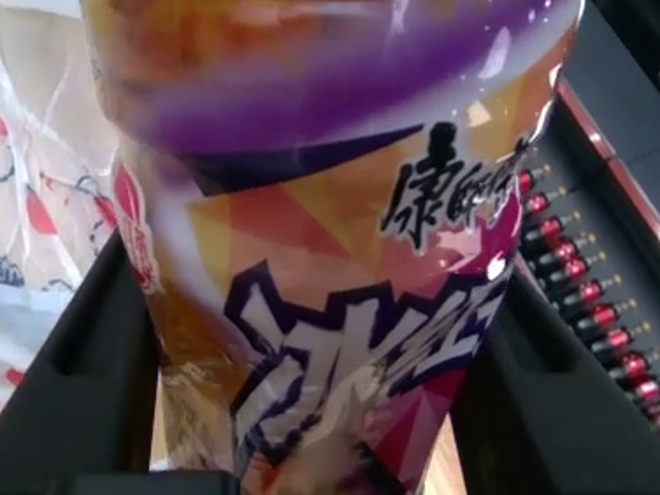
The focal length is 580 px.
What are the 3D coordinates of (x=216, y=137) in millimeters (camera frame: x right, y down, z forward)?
(-12, -12, 61)

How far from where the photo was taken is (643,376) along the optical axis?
7.318ft

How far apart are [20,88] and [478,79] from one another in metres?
0.347

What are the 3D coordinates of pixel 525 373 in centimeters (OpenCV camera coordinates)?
(2.6, 1.7, 8.3)

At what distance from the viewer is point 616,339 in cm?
226.4

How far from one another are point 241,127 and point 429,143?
0.021 meters

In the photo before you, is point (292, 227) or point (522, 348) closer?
point (292, 227)

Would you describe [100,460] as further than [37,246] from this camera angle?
No

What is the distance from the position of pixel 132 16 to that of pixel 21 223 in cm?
25.3

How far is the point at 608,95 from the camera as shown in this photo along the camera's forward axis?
256.8 cm

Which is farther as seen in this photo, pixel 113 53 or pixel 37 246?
pixel 37 246

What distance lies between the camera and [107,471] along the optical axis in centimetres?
6.2

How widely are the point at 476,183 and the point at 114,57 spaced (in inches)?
1.75

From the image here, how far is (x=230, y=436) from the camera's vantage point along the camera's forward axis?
0.291 feet

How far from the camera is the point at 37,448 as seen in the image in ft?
0.207

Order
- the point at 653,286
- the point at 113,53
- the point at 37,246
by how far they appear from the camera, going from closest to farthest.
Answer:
the point at 113,53 → the point at 37,246 → the point at 653,286

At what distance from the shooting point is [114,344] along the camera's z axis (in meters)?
0.079

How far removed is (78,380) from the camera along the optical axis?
0.237 feet

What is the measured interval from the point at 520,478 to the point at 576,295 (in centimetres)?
241.2

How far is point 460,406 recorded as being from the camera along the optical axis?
0.097 metres

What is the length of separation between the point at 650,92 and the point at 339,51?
2.882 metres

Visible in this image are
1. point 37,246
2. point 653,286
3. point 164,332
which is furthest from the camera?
point 653,286

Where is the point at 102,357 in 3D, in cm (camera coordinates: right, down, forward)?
(-3.2, 1.5, 7.8)
